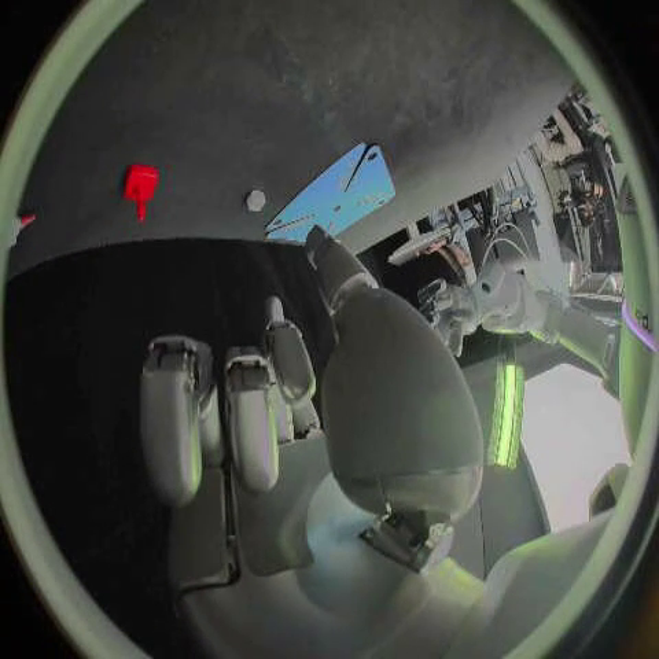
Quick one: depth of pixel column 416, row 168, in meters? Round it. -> Depth: 0.26 m.
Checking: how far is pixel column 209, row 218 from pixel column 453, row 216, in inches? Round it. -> 60 in
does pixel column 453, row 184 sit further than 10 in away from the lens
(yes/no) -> yes
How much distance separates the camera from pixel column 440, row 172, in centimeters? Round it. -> 29 cm from the camera.
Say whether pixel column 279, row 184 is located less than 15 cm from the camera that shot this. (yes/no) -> no
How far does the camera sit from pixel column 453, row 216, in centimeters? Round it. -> Its depth is about 109 cm.
